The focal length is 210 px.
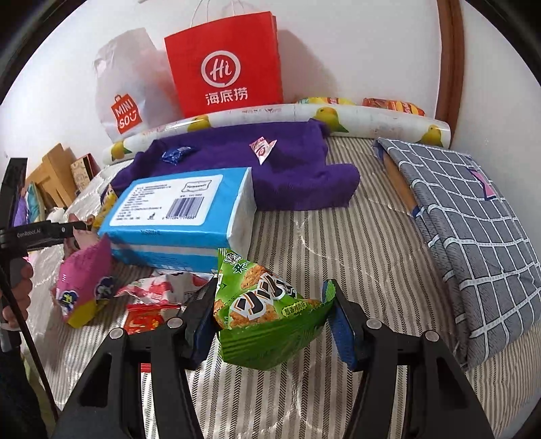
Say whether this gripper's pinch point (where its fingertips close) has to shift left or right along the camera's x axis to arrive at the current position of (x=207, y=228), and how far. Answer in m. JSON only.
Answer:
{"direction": "left", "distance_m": 0.049}

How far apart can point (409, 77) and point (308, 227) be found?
1.781 feet

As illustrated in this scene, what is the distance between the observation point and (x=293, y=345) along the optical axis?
91 mm

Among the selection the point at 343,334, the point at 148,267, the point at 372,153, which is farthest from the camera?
the point at 372,153

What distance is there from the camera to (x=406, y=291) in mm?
151

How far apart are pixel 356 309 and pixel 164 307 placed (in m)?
0.144

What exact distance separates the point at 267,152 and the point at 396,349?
0.252 metres

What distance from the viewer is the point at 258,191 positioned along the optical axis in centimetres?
21.4

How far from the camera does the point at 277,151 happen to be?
0.312 m

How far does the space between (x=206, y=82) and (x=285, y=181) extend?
0.328 metres

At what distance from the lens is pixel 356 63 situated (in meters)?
0.365

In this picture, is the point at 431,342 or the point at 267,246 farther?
the point at 267,246

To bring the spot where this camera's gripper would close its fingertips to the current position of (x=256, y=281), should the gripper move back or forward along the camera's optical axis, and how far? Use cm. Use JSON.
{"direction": "back", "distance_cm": 3.7}

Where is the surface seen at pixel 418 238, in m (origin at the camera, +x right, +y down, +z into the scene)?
(0.157, 0.009, 0.189)

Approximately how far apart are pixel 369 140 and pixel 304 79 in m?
0.233

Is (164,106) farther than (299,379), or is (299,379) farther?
(164,106)

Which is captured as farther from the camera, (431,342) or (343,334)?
(343,334)

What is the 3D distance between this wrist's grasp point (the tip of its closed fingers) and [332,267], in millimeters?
70

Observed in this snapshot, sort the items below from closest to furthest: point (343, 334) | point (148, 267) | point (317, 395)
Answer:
point (343, 334) < point (317, 395) < point (148, 267)

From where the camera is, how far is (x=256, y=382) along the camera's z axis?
0.384 ft

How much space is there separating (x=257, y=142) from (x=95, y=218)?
0.849 feet

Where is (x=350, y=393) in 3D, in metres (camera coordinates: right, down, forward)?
(0.052, 0.113, 0.104)

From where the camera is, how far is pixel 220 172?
0.189 metres

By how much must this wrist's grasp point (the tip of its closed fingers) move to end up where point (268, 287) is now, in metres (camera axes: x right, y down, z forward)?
(-0.004, -0.011, -0.039)

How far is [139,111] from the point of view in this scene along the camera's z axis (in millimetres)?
348

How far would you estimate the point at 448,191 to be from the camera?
0.627ft

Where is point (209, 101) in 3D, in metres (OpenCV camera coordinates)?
(-0.141, -0.279, 0.373)
